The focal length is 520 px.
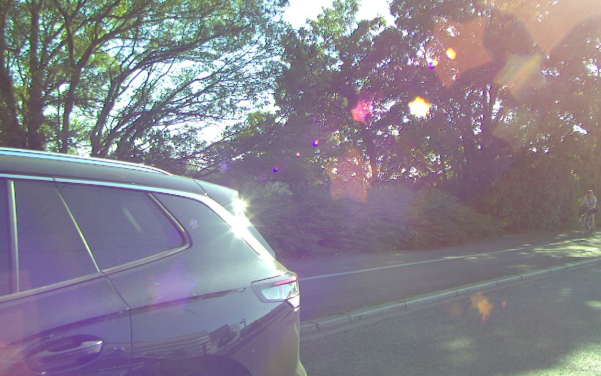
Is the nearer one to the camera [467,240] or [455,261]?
[455,261]

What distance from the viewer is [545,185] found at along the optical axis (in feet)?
75.2

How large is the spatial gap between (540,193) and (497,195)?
11.8 ft

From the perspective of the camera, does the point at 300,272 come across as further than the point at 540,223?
No

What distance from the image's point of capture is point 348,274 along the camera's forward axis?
9.35 metres

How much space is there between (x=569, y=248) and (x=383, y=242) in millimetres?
5678

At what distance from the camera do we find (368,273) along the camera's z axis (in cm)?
963

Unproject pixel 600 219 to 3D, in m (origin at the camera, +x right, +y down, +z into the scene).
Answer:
(15.08, 1.57, 28.87)

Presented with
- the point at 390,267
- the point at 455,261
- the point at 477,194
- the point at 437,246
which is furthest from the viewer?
the point at 477,194

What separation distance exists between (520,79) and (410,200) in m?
6.52

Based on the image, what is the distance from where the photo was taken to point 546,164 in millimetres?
22407

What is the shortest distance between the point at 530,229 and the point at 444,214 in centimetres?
788

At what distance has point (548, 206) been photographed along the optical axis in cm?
2363

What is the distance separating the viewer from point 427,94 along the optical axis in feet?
67.5

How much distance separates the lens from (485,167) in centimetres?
2273

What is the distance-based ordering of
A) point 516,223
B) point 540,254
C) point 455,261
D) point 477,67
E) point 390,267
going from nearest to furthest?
point 390,267, point 455,261, point 540,254, point 477,67, point 516,223

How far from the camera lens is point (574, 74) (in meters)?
19.7

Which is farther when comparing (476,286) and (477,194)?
(477,194)

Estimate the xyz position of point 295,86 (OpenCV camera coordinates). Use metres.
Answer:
(-0.14, -2.20, 11.79)

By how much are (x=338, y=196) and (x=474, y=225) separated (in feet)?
20.6

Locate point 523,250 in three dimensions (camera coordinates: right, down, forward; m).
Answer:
(5.87, 1.61, 14.83)

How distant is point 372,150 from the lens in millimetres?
25098

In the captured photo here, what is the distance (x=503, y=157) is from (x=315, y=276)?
48.3 ft
